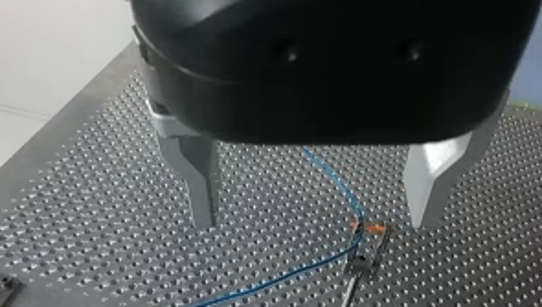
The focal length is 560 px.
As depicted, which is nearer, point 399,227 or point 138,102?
point 399,227

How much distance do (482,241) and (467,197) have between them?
89 mm

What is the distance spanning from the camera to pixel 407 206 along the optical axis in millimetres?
757

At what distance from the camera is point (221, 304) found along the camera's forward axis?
583mm

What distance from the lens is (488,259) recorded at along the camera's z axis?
0.69 metres

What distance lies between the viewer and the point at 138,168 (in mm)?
752

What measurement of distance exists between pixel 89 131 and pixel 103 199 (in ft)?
0.49

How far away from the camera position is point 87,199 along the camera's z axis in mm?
690

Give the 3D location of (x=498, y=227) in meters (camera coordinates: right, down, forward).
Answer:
(0.306, 0.099, 0.747)

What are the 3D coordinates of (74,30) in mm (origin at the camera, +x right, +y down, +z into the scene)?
(-587, -366, 1701)

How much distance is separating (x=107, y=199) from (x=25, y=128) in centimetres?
138.6

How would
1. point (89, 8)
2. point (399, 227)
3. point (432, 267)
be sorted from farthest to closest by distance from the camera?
point (89, 8)
point (399, 227)
point (432, 267)

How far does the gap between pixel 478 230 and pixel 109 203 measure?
1.574ft

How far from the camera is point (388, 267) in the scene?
2.162 ft

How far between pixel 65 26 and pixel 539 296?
1.50 m

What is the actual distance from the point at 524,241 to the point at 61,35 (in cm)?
146.6

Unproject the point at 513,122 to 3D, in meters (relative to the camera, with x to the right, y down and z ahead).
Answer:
(0.425, -0.054, 0.985)

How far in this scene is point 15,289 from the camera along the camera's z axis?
565 millimetres

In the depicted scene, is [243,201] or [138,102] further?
[138,102]

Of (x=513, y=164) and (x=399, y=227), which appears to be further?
(x=513, y=164)

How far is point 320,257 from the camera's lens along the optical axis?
25.94 inches

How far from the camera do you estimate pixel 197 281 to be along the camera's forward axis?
0.60 metres

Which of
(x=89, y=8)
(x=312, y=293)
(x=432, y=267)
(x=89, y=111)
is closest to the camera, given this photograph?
(x=312, y=293)
